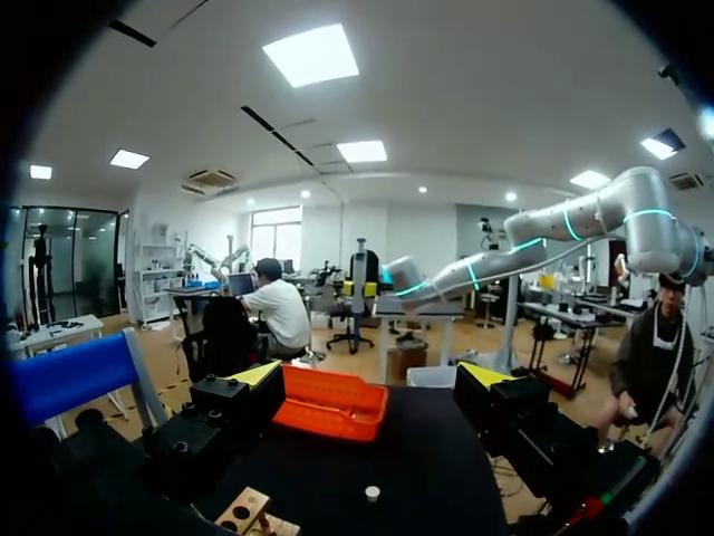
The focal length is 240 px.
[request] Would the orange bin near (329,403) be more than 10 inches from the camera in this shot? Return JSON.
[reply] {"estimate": true}
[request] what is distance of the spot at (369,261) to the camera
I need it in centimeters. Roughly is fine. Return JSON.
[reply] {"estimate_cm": 54}
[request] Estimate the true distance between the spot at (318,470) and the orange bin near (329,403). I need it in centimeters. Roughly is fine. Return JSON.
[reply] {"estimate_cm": 24}
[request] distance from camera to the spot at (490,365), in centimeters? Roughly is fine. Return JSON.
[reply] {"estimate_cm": 205}
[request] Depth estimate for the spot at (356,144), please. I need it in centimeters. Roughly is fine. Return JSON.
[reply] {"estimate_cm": 266}
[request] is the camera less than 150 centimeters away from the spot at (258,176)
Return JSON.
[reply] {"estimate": false}
